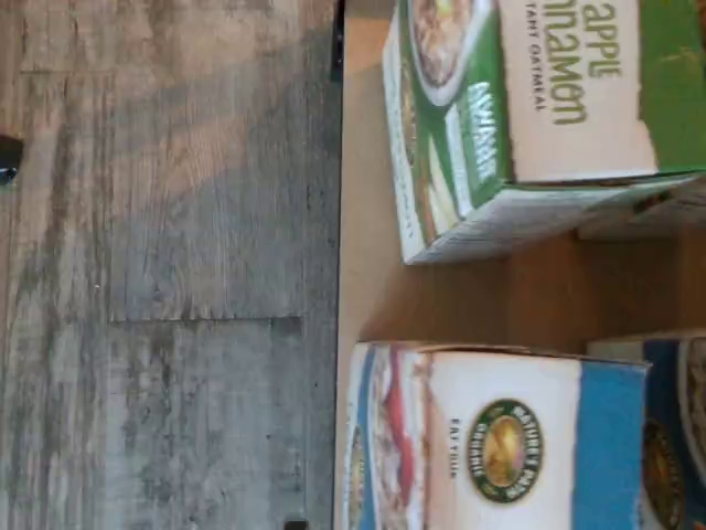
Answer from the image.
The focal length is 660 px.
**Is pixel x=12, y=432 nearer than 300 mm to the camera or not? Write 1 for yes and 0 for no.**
0

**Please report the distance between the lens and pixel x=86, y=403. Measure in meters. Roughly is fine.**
It's 0.45 m away.

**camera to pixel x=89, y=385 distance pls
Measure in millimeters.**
Around 453 mm.

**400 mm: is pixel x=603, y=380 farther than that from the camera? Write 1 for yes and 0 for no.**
0

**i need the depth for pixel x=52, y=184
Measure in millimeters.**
Approximately 467 mm.

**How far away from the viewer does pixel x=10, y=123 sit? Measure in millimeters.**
Around 472 mm.

